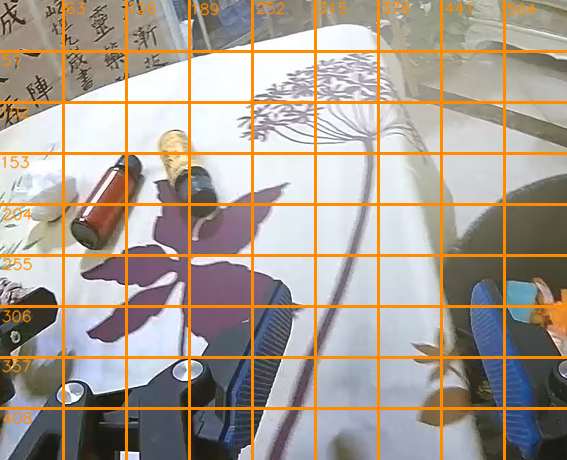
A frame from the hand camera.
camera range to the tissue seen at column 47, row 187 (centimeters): 25.2
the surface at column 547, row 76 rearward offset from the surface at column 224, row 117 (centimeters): 92.3
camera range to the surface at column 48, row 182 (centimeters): 25.3
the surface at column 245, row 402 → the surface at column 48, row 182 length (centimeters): 24.2
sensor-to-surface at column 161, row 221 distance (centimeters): 24.0
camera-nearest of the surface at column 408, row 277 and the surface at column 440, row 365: surface at column 440, row 365
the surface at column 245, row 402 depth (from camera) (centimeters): 7.8
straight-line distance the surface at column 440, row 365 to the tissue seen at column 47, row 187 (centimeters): 25.7
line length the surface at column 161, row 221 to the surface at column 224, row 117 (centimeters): 10.2
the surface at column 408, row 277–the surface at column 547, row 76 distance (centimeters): 150.4
